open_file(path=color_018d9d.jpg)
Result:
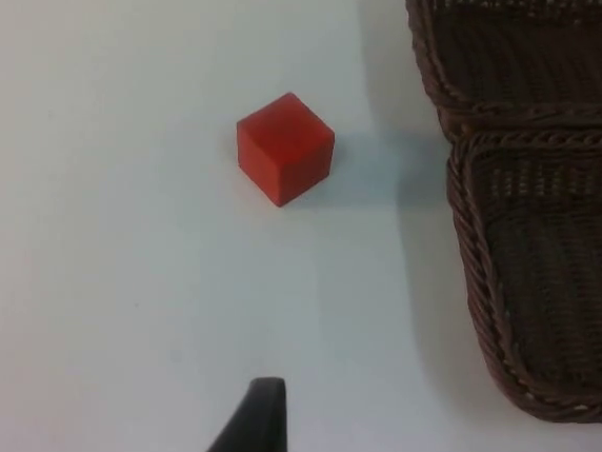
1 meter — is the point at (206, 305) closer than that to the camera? Yes
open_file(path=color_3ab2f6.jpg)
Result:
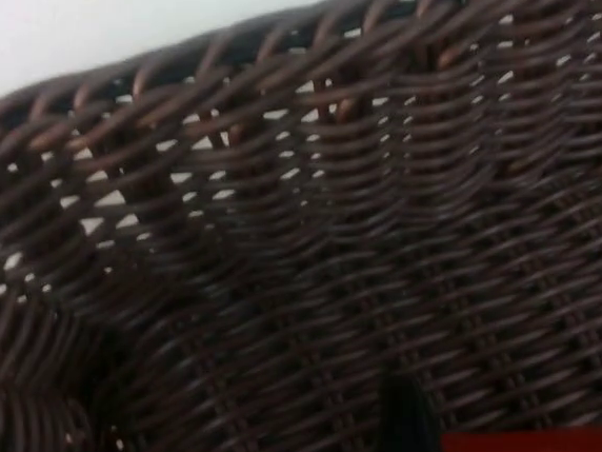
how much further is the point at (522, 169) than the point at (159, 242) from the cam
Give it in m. The point at (522, 169) is farther by 0.028 meters.
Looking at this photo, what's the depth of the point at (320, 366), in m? I'd estimate 0.159 meters.
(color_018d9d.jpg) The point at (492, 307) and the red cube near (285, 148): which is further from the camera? The red cube near (285, 148) is the farther one.
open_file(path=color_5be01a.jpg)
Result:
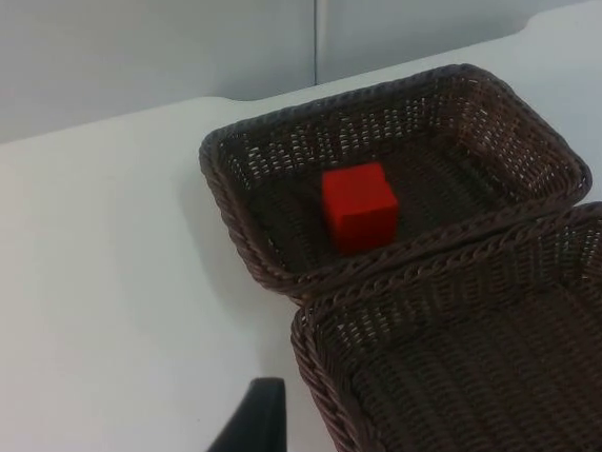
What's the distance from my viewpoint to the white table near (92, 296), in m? That's 0.537 meters.
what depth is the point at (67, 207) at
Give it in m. It's about 0.604 meters away.
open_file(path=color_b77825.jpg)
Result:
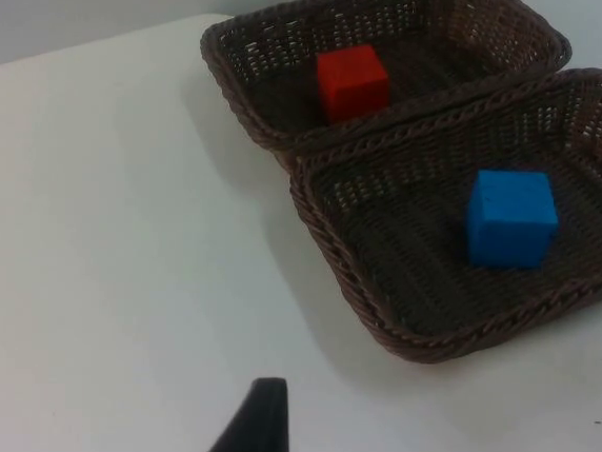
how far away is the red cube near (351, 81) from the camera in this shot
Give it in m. Roughly 0.542 meters from the viewpoint.
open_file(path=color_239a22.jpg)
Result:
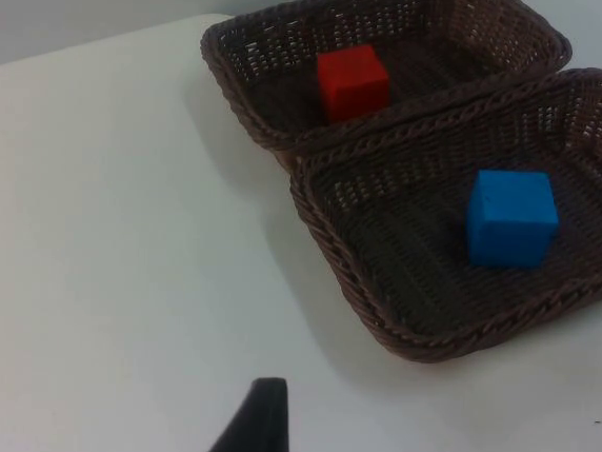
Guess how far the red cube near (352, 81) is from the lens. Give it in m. Looks like 0.542 meters.
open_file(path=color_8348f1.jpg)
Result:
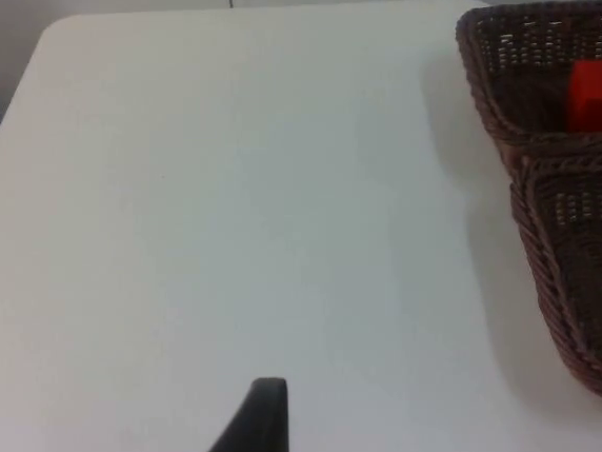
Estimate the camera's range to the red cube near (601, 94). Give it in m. Depth: 0.513 meters.
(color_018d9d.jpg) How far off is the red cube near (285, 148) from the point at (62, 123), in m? Around 0.180 meters.
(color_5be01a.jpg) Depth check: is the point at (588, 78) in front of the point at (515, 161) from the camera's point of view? No
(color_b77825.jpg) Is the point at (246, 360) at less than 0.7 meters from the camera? Yes
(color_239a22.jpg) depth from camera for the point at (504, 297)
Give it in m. Roughly 0.459 meters.
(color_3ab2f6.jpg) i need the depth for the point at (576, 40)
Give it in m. About 0.149 meters from the camera.
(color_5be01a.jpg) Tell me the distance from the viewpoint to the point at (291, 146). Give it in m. Roughly 0.591 meters from the viewpoint.
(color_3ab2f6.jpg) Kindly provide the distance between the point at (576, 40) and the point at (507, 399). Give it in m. Roughly 0.086 meters.
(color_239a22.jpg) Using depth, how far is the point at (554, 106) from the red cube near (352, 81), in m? I'd say 0.168 meters.
